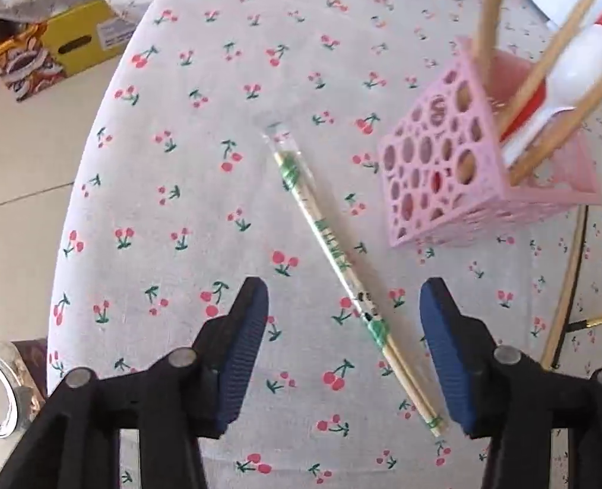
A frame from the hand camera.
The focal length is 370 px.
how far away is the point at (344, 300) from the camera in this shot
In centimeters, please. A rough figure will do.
That's 19 centimeters.
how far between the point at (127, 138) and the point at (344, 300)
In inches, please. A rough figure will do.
I'd say 6 inches.
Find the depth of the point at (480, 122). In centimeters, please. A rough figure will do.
I'd estimate 12 centimeters.
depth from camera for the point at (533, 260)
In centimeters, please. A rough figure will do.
It's roughly 23 centimeters from the lens.
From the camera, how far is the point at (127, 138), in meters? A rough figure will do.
Looks like 0.18 meters.
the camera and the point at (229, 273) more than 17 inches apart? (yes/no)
no
